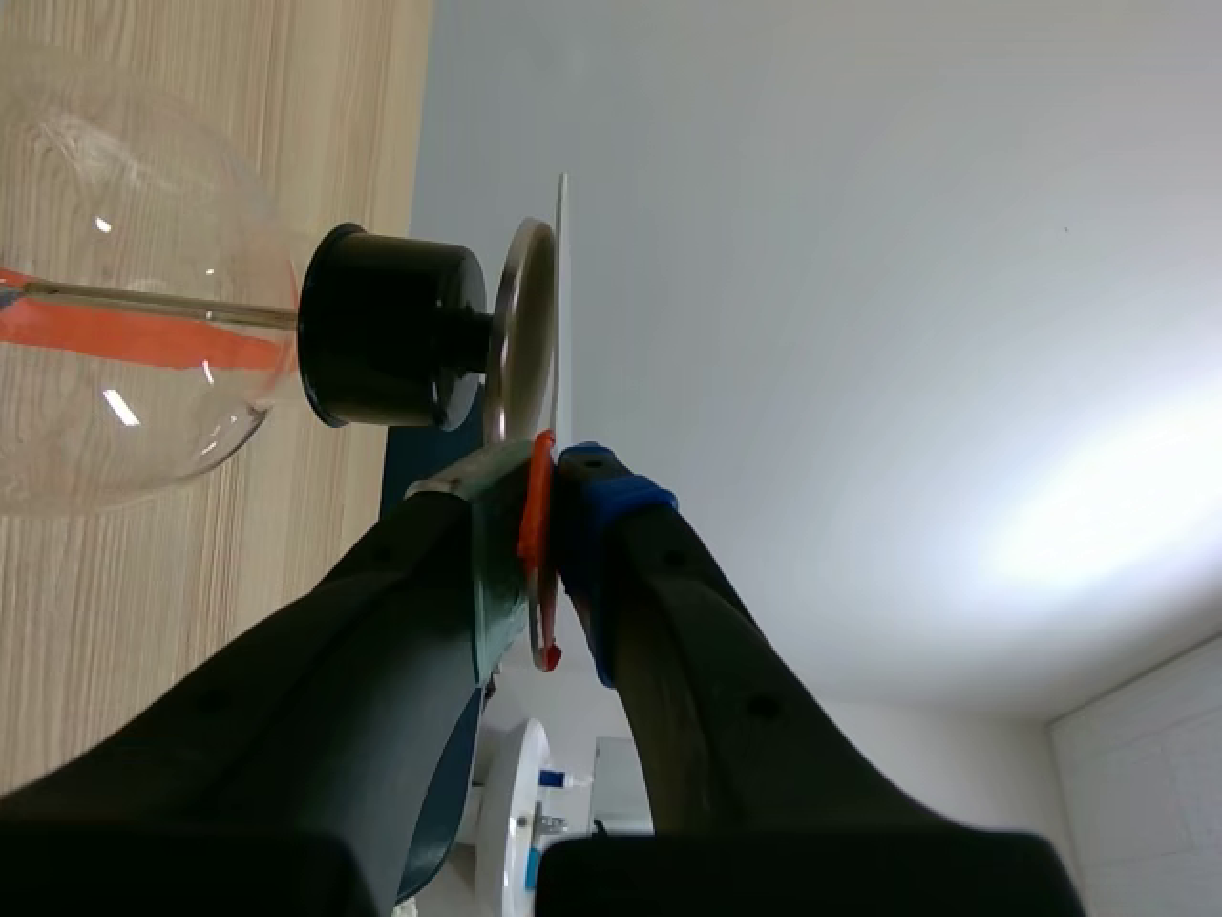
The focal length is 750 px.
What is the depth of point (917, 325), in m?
1.256
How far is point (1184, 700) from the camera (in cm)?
212.9
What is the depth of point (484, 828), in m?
2.187
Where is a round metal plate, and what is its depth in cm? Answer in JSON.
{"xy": [506, 371], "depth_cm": 13.7}
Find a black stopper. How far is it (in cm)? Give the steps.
Location: (392, 323)
Edges: (298, 323), (489, 329)
Apparent size = sqrt((489 - 298)^2 + (329 - 323)^2) = 191 px
Actual size: about 3.4 cm
Depth = focal length * actual size / apparent size = 750 * 3.4 / 191 = 13.4 cm
